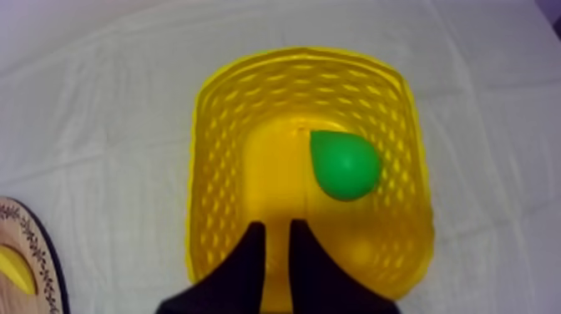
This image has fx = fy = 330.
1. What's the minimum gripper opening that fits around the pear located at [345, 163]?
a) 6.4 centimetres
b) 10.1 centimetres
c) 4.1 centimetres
a) 6.4 centimetres
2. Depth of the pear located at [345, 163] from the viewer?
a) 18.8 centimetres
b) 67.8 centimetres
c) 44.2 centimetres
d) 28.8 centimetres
d) 28.8 centimetres
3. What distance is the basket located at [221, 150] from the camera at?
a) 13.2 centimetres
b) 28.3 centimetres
b) 28.3 centimetres
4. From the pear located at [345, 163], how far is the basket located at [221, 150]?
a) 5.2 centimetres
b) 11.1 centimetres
b) 11.1 centimetres
